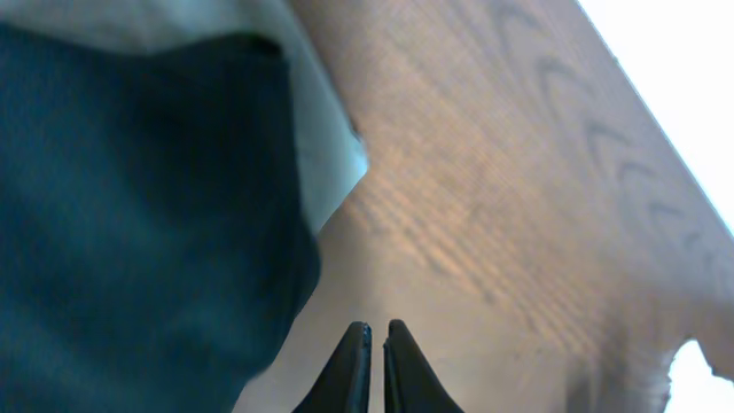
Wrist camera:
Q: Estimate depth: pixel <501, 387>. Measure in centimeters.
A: Estimated at 43.2 centimeters.
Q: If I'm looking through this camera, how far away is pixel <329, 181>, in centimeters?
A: About 30.0 centimeters.
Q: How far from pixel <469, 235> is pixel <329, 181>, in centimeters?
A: About 16.5 centimeters, straight-line.
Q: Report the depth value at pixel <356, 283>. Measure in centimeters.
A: Estimated at 32.6 centimeters.
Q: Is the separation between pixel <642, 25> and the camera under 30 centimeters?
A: no
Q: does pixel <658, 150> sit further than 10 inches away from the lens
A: yes
